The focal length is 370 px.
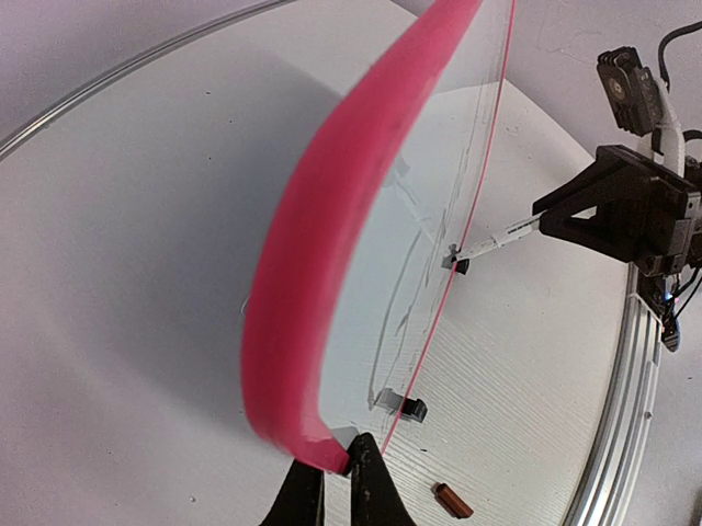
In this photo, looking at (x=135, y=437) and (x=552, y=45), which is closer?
(x=135, y=437)

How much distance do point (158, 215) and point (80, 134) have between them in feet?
0.478

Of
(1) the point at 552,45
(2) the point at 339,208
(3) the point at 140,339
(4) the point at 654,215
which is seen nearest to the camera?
(2) the point at 339,208

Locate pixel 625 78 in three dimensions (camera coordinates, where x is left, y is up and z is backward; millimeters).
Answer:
(-176, 110, -166)

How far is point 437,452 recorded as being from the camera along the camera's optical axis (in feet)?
0.928

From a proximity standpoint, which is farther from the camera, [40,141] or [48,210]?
[40,141]

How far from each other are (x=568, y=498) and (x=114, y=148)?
1.968ft

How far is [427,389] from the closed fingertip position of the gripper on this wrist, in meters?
0.234

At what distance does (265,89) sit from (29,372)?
15.00 inches

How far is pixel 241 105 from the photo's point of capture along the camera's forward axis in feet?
1.257

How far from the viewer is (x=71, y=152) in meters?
0.301

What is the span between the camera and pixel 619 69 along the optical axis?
0.547 feet

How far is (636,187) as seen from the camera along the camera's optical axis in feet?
0.609

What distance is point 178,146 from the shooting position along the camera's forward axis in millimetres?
338

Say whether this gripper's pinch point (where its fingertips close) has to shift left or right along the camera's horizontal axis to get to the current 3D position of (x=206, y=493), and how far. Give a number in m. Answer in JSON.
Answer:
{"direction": "left", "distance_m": 0.098}

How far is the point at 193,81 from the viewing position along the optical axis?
0.382 meters

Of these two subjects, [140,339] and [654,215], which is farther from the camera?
[140,339]

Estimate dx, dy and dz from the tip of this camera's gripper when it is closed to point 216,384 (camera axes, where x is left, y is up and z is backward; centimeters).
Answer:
(9.4, -4.4, -16.6)

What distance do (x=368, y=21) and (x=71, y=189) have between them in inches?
20.53

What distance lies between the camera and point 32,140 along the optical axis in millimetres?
292

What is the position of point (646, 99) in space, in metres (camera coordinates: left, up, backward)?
(-0.190, 0.098, -0.164)

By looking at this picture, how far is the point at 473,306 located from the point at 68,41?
533 millimetres

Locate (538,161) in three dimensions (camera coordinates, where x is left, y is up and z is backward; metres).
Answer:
(-0.301, 0.145, -0.507)

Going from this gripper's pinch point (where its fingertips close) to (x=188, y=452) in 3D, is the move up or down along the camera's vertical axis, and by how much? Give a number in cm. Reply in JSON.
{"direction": "down", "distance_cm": 9.1}

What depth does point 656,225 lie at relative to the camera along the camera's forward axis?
190mm

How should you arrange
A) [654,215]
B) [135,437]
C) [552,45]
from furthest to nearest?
[552,45] → [135,437] → [654,215]

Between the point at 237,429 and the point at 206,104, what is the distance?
1.075 ft
